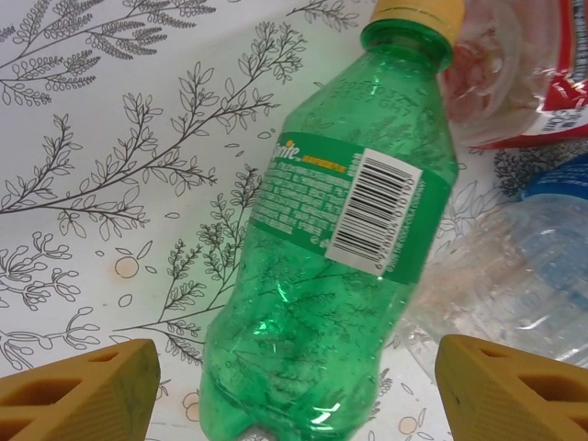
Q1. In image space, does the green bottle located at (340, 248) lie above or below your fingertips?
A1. above

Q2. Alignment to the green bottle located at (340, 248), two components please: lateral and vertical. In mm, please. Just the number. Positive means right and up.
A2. 11, 23

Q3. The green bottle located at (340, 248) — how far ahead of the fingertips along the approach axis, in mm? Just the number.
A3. 15

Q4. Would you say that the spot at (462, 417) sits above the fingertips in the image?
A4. no

